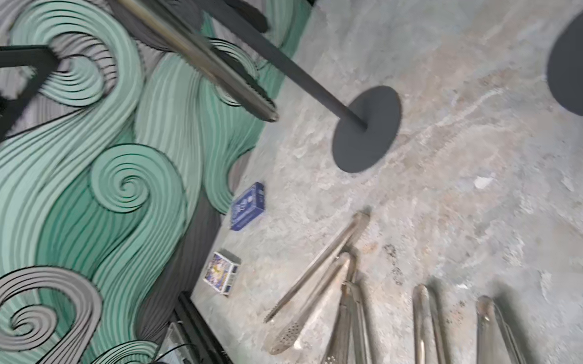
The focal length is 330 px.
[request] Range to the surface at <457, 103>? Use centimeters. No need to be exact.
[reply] 42
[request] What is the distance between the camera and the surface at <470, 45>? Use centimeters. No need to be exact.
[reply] 44
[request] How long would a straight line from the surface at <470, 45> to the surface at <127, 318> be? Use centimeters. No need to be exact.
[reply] 83
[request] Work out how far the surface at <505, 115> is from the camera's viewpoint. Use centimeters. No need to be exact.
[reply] 36
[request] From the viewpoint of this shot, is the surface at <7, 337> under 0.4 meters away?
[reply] No
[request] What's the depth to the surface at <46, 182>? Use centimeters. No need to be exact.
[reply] 69
